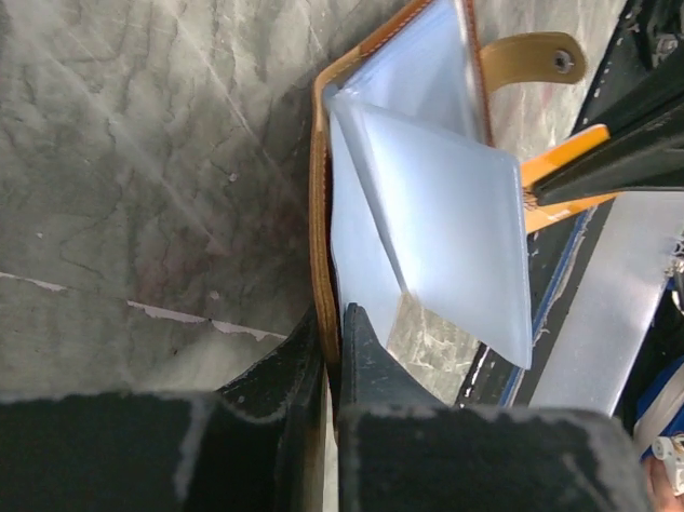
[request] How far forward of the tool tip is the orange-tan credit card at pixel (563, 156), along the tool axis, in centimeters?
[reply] Estimated 3.1 centimeters.
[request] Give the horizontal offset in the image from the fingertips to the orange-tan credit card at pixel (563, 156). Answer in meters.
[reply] Looks like 0.066 meters right.
